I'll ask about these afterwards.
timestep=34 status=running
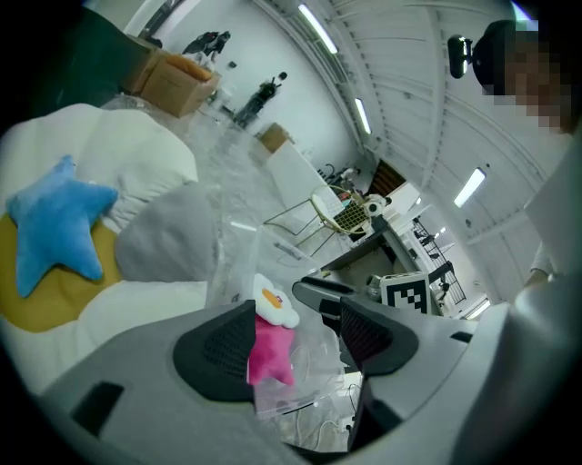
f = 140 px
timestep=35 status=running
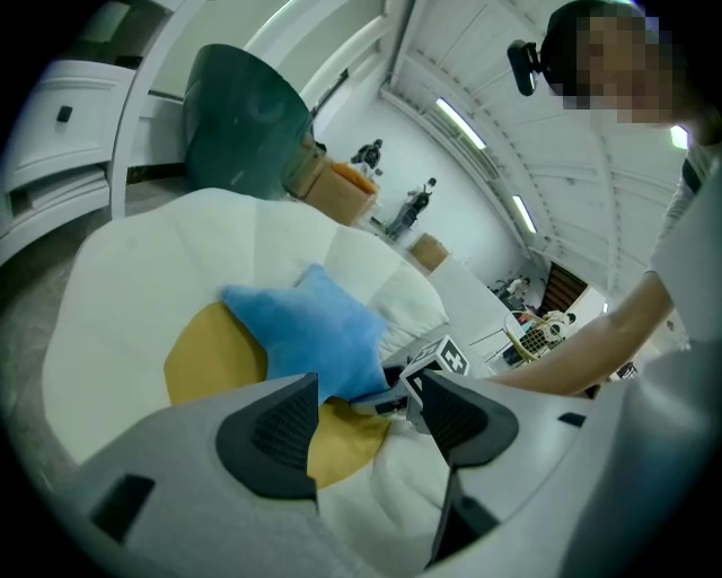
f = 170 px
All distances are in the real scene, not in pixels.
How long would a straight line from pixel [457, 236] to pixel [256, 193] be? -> About 4.8 metres
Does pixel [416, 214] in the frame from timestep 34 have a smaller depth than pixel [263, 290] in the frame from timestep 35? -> No
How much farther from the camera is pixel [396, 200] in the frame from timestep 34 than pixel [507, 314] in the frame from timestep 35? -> 2.5 metres
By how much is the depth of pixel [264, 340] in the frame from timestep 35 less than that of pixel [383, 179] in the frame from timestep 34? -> 4.3 metres
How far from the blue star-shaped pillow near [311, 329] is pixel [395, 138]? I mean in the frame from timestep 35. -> About 4.5 metres
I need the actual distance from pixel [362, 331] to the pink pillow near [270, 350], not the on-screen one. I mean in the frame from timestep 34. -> About 0.5 metres
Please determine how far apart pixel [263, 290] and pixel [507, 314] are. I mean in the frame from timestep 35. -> About 1.9 metres
